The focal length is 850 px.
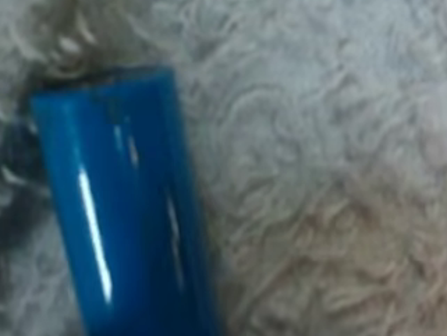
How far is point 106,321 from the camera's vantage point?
10.4 cm

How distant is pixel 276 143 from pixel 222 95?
1.0 cm

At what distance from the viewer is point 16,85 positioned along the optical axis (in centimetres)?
10.9

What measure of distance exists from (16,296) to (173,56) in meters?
0.040

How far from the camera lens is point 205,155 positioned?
11.5 centimetres

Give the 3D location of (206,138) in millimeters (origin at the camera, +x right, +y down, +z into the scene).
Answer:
(-2, -4, 115)

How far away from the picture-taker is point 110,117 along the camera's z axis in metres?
0.098

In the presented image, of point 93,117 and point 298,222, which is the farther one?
point 298,222

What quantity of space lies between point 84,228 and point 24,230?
0.64 inches

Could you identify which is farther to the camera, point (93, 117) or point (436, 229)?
point (436, 229)

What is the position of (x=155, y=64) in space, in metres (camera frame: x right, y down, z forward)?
(-0.009, -0.014, 0.111)

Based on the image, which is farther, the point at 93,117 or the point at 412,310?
the point at 412,310

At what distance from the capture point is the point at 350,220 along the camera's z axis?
0.120 meters

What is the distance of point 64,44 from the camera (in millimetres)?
109

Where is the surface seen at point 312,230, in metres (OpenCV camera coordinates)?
(0.012, 0.009, 0.120)

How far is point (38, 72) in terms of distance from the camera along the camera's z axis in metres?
0.109

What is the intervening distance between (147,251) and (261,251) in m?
0.023

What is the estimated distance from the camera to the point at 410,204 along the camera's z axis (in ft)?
0.396

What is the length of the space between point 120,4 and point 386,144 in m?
0.041

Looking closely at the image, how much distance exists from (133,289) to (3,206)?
2.3 centimetres

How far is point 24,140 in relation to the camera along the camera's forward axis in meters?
0.110
